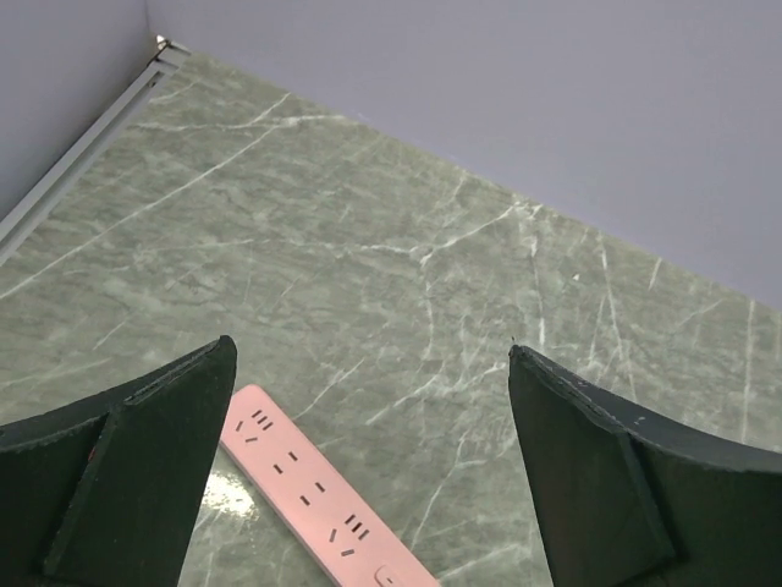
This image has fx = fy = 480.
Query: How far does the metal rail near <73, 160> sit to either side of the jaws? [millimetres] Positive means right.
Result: -284
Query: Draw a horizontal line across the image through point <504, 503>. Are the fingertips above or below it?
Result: above
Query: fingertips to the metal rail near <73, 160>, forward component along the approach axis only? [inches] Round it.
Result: 11
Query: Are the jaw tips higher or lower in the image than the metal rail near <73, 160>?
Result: lower
